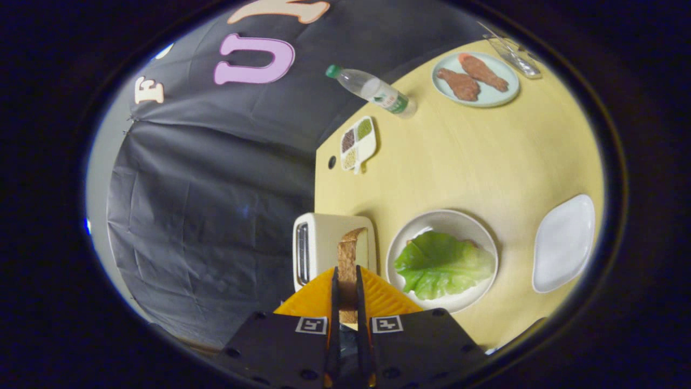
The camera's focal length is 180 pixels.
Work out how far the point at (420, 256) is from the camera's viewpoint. approximately 25.4 cm
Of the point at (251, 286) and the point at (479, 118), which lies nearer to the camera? the point at (479, 118)
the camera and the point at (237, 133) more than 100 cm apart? no
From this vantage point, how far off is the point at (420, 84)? approximately 34.6 cm
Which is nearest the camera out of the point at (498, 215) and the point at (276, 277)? the point at (498, 215)
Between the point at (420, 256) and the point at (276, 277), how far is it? approximately 79.4 cm
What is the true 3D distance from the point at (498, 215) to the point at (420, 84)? approximately 41.6 cm
